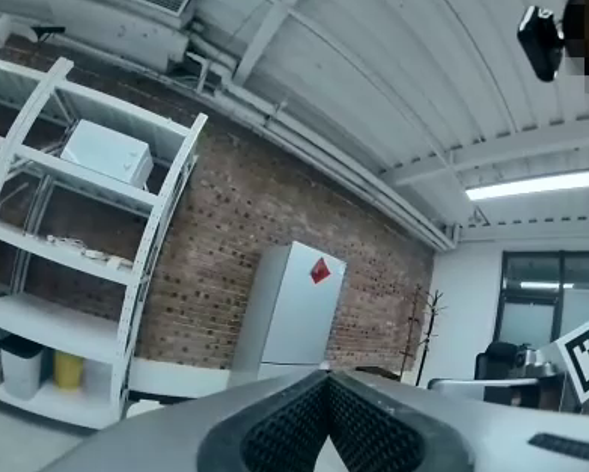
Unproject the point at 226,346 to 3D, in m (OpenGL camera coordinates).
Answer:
(-0.616, -0.954, -1.837)

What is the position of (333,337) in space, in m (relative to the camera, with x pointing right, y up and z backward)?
(0.438, -1.163, -2.416)

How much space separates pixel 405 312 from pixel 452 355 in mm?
1058

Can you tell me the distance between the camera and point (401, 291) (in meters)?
3.119

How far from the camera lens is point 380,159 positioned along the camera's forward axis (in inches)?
100.56

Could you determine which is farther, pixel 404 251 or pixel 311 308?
pixel 404 251

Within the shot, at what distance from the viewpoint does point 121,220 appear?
155.2 centimetres

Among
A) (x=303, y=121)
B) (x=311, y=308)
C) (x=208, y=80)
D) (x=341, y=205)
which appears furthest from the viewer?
(x=341, y=205)

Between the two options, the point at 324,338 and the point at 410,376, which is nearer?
the point at 324,338

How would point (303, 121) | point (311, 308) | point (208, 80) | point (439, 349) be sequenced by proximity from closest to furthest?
point (311, 308) < point (208, 80) < point (303, 121) < point (439, 349)

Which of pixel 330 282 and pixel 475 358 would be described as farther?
pixel 475 358

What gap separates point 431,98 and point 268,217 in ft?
5.855

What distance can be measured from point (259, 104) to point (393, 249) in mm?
2524

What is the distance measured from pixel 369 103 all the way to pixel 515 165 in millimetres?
1658

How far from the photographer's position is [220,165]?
1.986m

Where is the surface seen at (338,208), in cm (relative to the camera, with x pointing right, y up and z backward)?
(50.5, 32.3, -261.0)

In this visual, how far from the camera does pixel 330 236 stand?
2518 millimetres

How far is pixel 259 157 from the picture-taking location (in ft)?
7.155

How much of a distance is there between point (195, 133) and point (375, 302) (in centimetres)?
271.6

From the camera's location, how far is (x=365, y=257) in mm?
2775

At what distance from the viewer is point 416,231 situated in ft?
10.708

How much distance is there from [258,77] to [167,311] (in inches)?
85.88

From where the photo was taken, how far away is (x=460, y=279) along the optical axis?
3149 millimetres
